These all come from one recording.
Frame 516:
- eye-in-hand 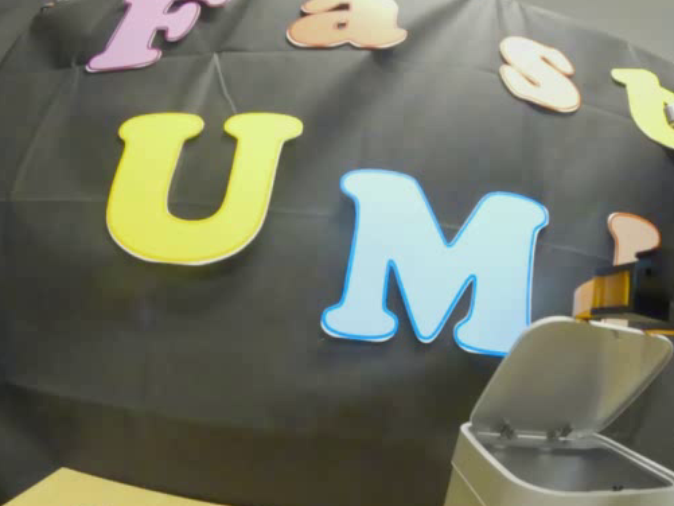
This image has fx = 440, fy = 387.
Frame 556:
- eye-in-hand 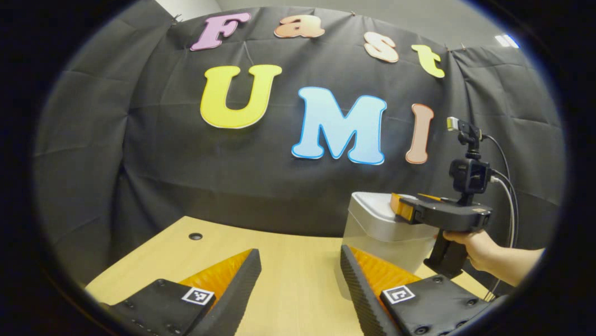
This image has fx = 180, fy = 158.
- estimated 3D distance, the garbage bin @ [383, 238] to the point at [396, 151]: 0.517 meters
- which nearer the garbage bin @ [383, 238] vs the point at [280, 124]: The garbage bin @ [383, 238]
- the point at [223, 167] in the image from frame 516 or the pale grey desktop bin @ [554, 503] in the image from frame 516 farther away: The point at [223, 167] in the image from frame 516
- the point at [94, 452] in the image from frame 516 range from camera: 0.632 meters
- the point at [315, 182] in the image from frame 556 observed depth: 0.712 meters
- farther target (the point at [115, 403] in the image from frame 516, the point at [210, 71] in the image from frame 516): The point at [210, 71] in the image from frame 516
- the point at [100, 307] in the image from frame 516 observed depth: 0.670 meters
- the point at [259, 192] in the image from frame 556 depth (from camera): 0.708 meters
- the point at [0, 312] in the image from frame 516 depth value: 0.654 meters
